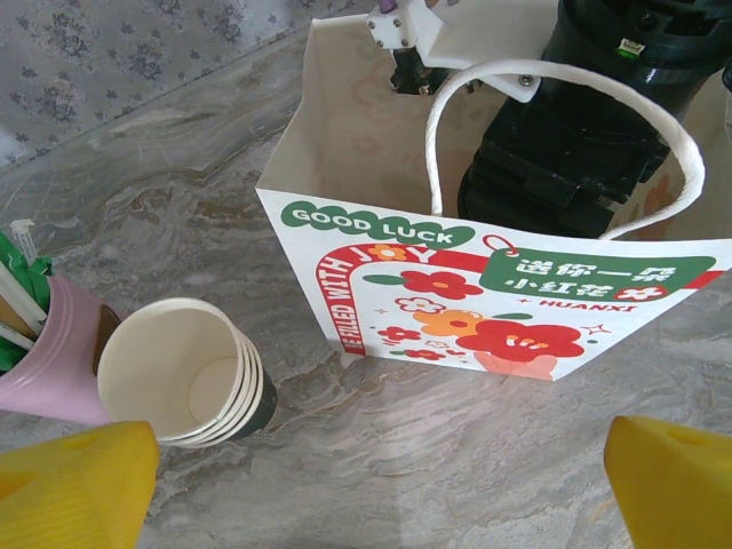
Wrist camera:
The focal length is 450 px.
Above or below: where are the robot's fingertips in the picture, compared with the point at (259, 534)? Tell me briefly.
The robot's fingertips appear above the point at (259, 534) in the picture.

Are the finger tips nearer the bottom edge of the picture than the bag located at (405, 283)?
Yes.

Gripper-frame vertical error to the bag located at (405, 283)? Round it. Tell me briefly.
Go 4 cm down.

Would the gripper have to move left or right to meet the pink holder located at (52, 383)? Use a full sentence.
To line up with the pink holder, the gripper must shift left.

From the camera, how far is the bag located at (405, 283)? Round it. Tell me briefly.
The scene depth at the bag is 26 cm.

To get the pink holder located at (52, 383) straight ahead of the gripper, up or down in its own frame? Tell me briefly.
Move down.

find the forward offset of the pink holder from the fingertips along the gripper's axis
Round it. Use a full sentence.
In the gripper's forward direction, the gap from the tips to the pink holder measures 17 cm.

